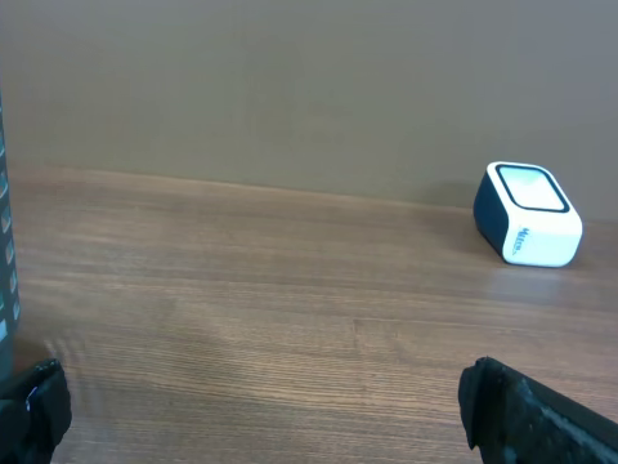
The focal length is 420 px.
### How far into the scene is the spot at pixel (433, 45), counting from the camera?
Approx. 54.3cm

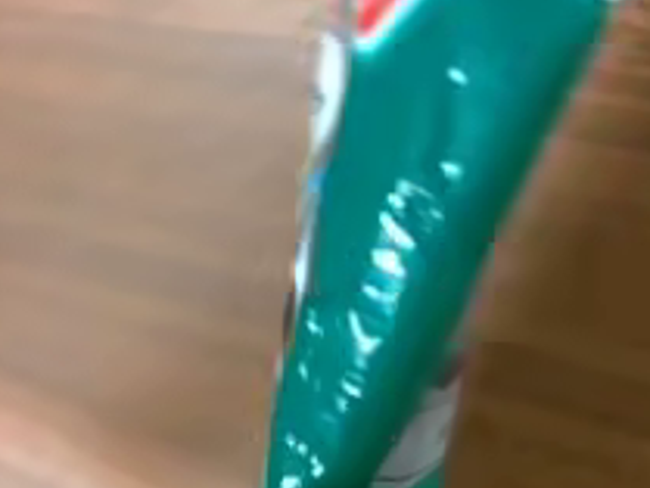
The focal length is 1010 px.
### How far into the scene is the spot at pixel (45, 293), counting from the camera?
Approx. 31.3cm

